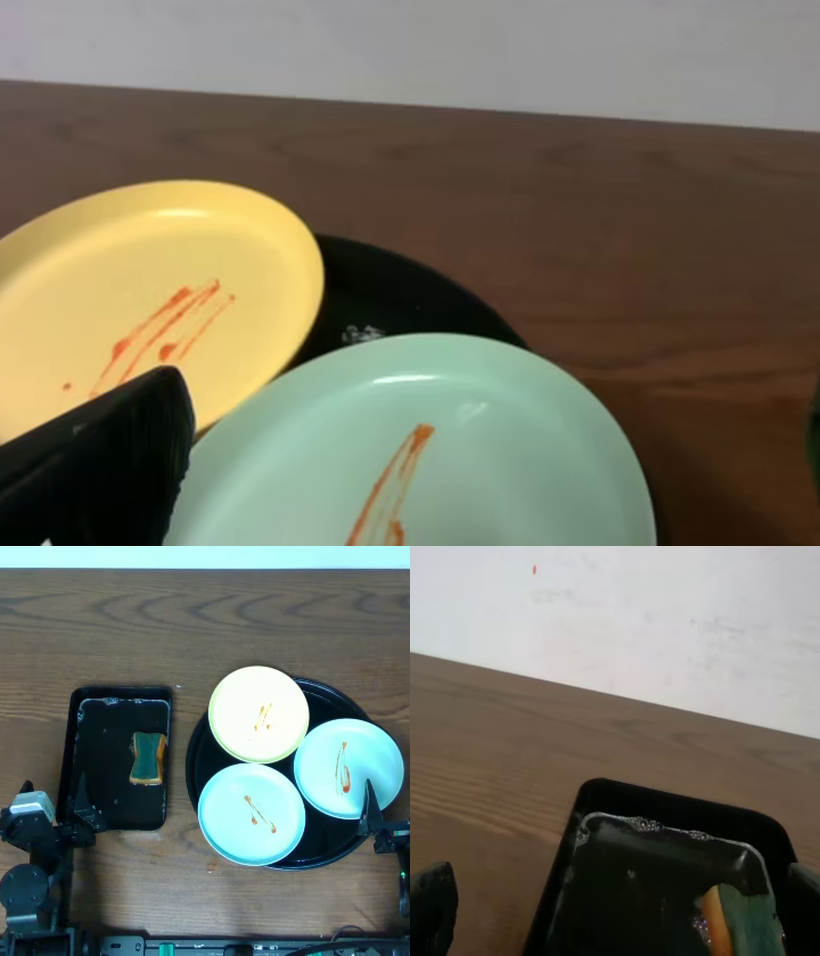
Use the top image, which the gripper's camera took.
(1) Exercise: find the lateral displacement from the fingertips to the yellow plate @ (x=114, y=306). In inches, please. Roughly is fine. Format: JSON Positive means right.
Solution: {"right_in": -8}
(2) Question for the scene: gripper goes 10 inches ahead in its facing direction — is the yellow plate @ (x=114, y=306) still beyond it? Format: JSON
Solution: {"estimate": false}
